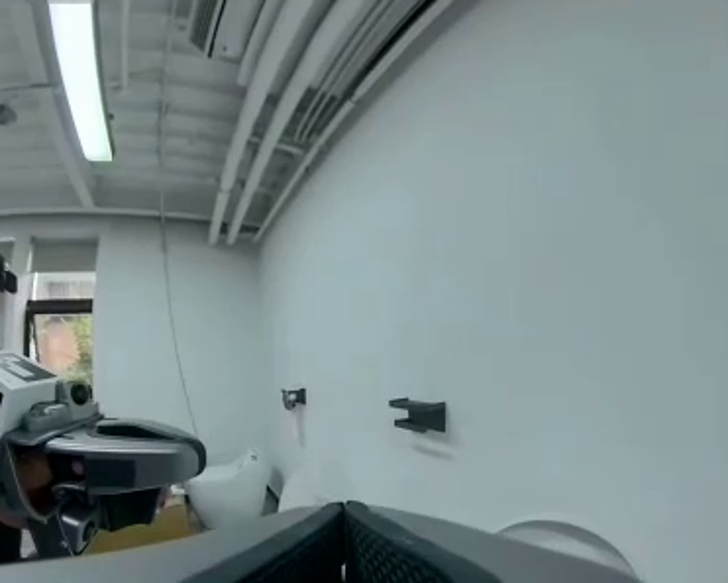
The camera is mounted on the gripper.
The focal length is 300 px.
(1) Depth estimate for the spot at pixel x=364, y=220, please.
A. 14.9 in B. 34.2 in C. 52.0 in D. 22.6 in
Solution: C. 52.0 in
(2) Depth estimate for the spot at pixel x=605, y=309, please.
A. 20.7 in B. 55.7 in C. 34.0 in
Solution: A. 20.7 in
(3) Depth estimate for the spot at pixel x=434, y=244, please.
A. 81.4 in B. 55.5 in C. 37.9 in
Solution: C. 37.9 in
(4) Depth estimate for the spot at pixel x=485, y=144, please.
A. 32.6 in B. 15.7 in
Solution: A. 32.6 in
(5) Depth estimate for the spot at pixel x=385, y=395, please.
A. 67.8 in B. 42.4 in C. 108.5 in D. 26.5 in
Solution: B. 42.4 in
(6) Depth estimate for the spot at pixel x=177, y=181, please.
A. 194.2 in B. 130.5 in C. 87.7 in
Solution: C. 87.7 in
